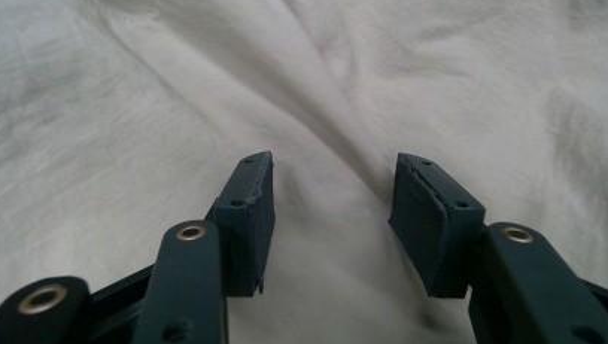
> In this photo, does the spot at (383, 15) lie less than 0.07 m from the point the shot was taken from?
No
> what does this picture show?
a robot gripper's two dark jaws are held open over a wrinkled, off-white cloth.
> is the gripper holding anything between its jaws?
no, the jaws are open and not gripping anything.
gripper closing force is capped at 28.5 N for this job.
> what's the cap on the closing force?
28.5 N
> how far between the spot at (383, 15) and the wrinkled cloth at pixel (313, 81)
0.057 m
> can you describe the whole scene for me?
a pale, creased cloth fills the whole background, with soft folds running across it. two dark gripper fingers with brass-coloured rings at their joints come in from the bottom corners, with an open gap between them. there are no other objects lying on the cloth.
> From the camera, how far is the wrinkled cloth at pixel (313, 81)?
0.156 m
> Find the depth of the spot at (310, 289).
0.133 m
